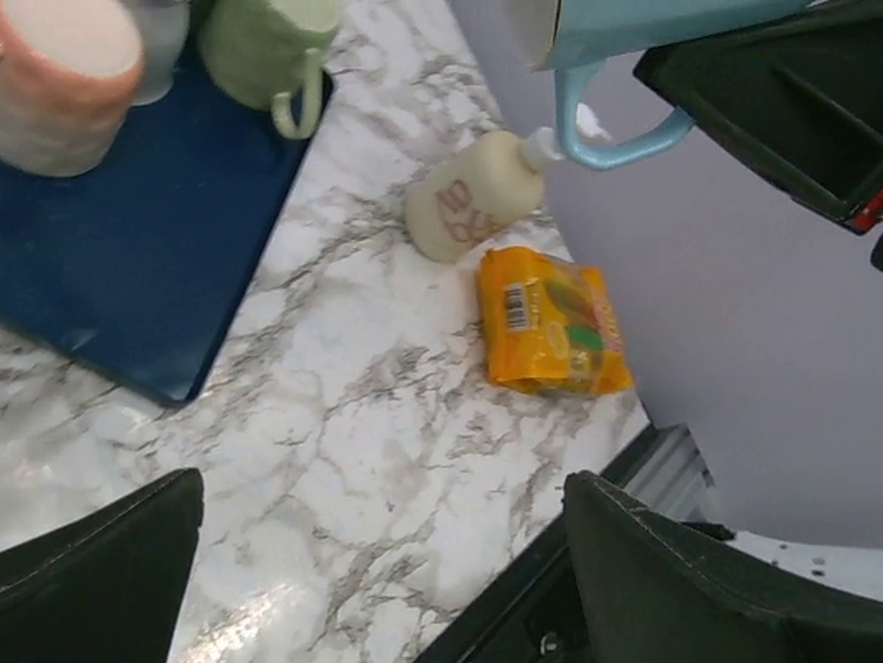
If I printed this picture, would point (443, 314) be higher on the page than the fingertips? yes
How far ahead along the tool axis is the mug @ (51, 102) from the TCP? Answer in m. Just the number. 0.274
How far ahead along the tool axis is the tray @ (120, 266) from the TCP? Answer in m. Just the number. 0.261
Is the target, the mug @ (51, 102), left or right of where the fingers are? left
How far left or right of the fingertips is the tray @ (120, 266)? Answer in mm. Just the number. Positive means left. +185
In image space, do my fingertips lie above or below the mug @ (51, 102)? below
